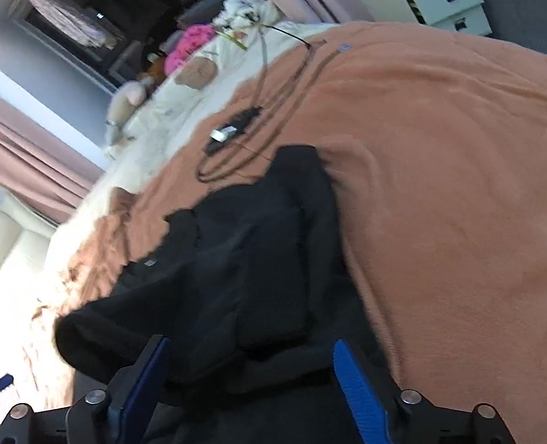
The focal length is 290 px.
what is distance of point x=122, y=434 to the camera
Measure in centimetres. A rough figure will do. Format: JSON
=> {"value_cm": 5}
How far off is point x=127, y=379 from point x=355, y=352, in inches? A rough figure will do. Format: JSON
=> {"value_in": 3}
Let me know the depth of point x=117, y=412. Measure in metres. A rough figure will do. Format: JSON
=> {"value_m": 0.06}
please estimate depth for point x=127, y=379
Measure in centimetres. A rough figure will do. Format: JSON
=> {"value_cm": 7}
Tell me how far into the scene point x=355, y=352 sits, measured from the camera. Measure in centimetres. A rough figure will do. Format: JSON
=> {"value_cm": 9}
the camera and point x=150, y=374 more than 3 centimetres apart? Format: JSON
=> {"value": true}
